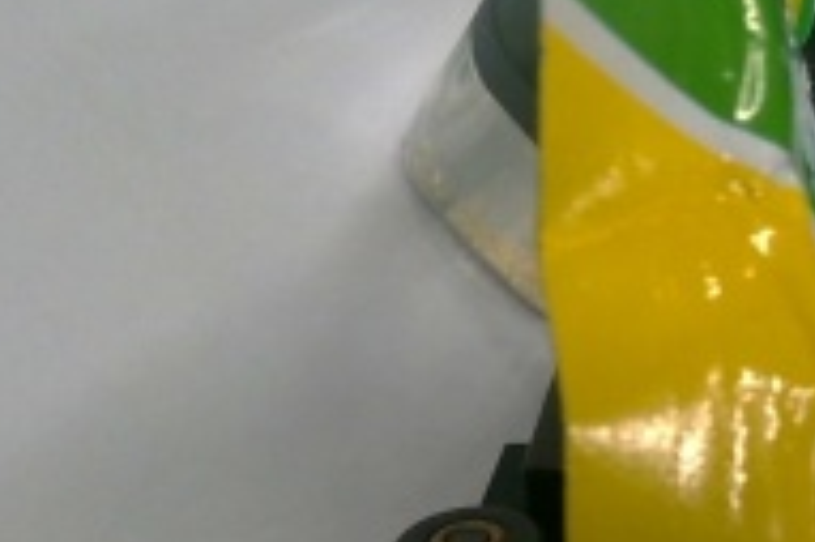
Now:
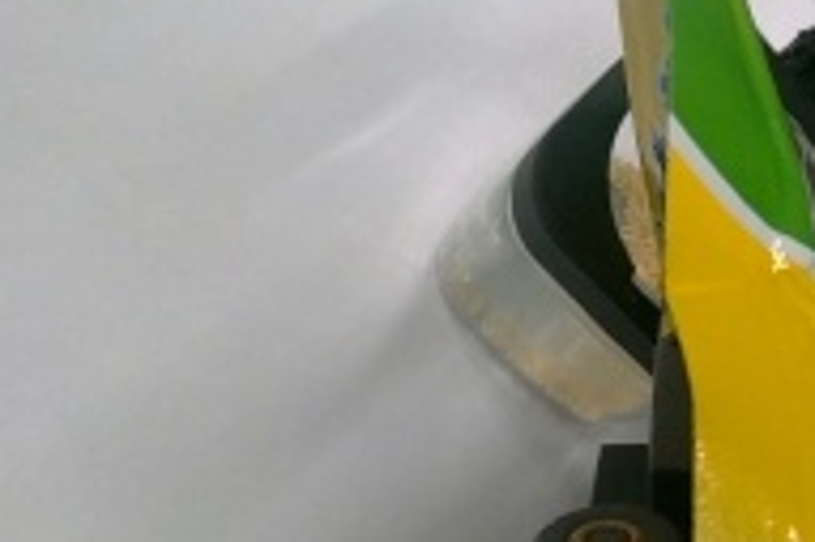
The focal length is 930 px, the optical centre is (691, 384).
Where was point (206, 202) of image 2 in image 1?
[167, 73]
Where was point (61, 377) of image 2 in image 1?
[8, 233]
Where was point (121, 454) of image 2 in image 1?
[67, 315]
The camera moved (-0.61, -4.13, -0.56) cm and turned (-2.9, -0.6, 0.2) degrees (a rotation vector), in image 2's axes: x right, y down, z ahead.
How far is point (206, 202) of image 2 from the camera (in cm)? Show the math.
Match in image 1: (167, 73)
Lens distortion: small
With the camera's turn undone = (167, 73) rotated by (2.9, 0.6, -0.2) degrees = (169, 24)
Parallax in y = 24 − 202 = -178 px
Pixels from centre = 24 − 384 = -360 px
Depth = (focal length × move down − pixels from centre × move ahead) ÷ parallax = (930 × (-4.13) − (-360) × (-0.56)) ÷ (-178) = (-3840.9 − 201.6) ÷ (-178) = -4042.5 ÷ (-178) = 22.7 cm
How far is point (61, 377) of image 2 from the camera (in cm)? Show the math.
Match in image 1: (8, 233)
Lens distortion: too large to triangulate
Depth by eye ≈ 20.7 cm
